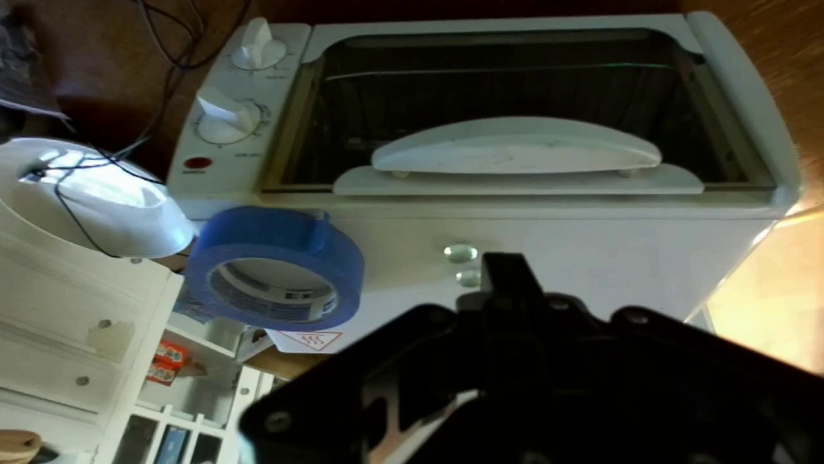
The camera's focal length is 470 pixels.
What is the length of the white curved handle at its widest or tallest, whichever is longer? Answer in a sentence.
Answer:
The length of the white curved handle is about 13.8 cm.
The white curved handle width? Answer in a sentence.
Answer:
To fit around the white curved handle, the fingers should spread 2.8 cm.
